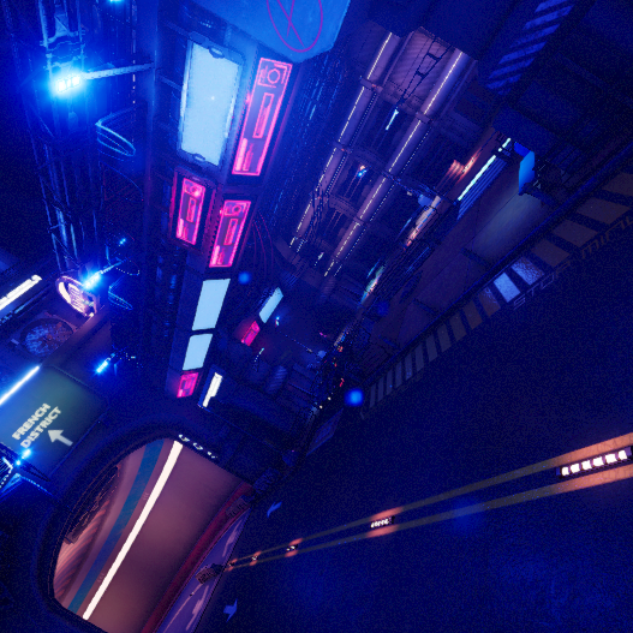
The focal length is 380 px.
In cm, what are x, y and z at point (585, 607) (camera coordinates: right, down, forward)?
(335, 365, 493)

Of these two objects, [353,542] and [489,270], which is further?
[489,270]

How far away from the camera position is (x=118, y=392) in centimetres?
2543

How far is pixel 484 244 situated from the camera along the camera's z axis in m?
15.2

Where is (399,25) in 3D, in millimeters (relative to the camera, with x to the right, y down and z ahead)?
(2302, -8247, 11408)

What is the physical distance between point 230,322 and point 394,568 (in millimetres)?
15321

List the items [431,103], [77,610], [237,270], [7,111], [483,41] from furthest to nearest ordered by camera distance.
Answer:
[77,610], [7,111], [431,103], [237,270], [483,41]

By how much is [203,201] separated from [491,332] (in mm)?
10744

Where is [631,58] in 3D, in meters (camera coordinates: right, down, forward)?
(7.51, -6.18, 9.99)

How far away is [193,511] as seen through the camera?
40.2 metres

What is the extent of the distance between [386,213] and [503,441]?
30.0 m

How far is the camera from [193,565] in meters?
42.6

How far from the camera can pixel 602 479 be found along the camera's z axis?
573cm

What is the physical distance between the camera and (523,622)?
18.0 ft

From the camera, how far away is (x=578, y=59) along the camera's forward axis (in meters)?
10.2

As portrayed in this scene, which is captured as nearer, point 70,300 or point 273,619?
point 273,619

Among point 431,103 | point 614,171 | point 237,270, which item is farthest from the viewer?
point 431,103

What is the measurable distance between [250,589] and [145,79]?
21850 millimetres

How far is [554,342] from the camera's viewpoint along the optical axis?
8.45 meters

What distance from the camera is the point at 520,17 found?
10535 mm

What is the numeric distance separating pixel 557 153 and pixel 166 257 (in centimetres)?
1499

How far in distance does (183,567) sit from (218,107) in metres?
49.0

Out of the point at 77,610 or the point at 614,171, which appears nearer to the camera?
the point at 614,171
